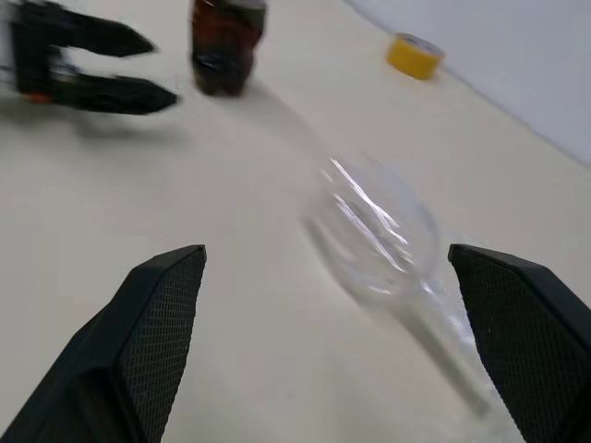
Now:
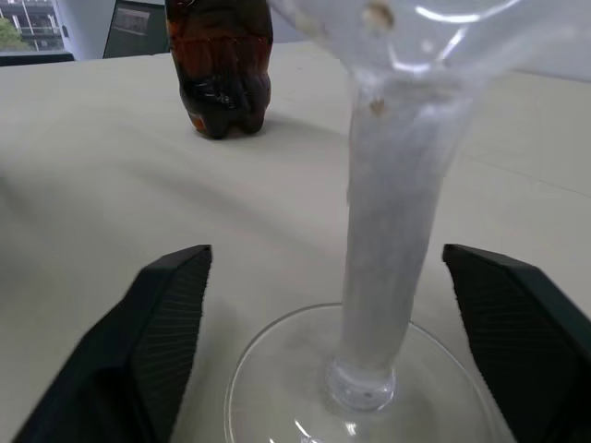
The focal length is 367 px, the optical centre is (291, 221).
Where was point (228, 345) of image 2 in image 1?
[189, 221]
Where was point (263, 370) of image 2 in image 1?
[203, 235]
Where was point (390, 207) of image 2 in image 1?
moved
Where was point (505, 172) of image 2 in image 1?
[381, 163]
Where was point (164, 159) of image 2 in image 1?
hidden
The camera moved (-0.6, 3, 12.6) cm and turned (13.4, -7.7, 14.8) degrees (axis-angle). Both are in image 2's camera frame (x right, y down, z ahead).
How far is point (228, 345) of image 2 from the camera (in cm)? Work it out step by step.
Same point in image 1: (189, 221)
Lens distortion: small
With the camera's turn undone = (189, 221) rotated by (-13.4, 7.7, -14.8) degrees = (252, 327)
Parallax in x = 252 - 228 = 24 px
Pixels from centre = 252 - 291 = -39 px
Depth = (focal length * move right - pixels from centre * move ahead) / parallax = (367 * (-0.6) - (-39) * 12.6) / 24 = (-220.2 - (-491.4)) / 24 = 271.2 / 24 = 11.3 cm
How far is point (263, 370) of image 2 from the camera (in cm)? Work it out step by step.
Same point in image 1: (203, 235)
Lens distortion: small
With the camera's turn undone = (203, 235) rotated by (-13.4, 7.7, -14.8) degrees = (269, 338)
Parallax in y = 338 - 370 = -32 px
Pixels from centre = 338 - 221 = 117 px
Depth = (focal length * move down - pixels from centre * move ahead) / parallax = (367 * 3 - 117 * 12.6) / (-32) = (1101 - 1474.2) / (-32) = -373.2 / (-32) = 11.7 cm
